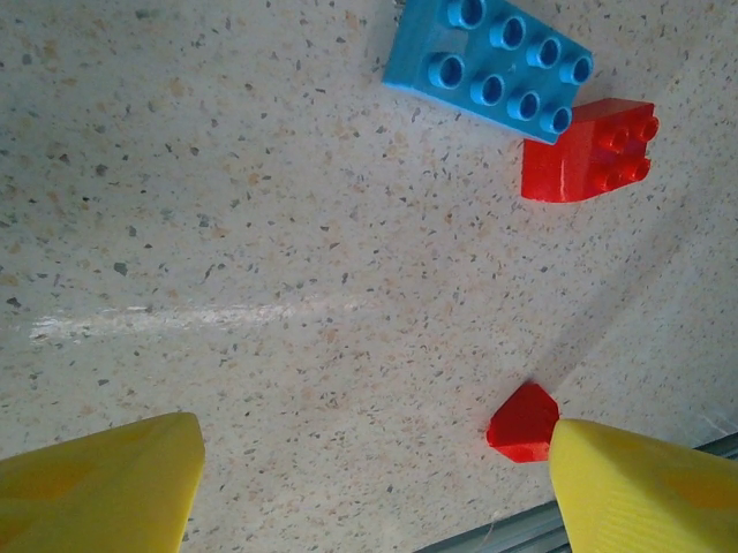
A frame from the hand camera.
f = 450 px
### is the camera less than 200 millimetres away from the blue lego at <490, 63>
yep

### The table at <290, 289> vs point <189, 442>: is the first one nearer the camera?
nope

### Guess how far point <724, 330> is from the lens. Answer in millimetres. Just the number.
338

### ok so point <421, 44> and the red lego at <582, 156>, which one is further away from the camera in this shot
red lego at <582, 156>

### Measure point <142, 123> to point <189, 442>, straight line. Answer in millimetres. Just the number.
83

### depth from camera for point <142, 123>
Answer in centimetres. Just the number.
11.8

